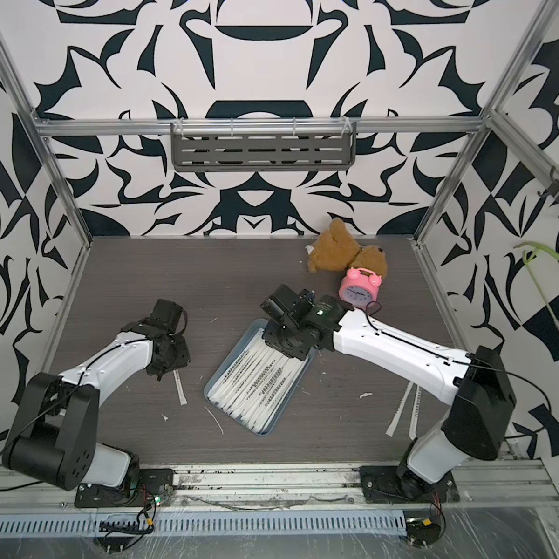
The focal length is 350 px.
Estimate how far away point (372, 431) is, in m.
0.842
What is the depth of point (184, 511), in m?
0.729
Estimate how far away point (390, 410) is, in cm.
86.3
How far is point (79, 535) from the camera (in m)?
0.706
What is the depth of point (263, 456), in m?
0.802
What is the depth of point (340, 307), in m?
0.585
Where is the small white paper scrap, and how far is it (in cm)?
(216, 419), 85.0 cm
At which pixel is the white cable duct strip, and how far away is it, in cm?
(156, 524), 71.5 cm
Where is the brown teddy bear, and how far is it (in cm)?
(337, 248), 107.9 cm
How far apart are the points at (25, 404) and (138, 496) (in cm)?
42.0
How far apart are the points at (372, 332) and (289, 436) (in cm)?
42.9
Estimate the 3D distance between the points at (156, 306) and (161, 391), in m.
0.271
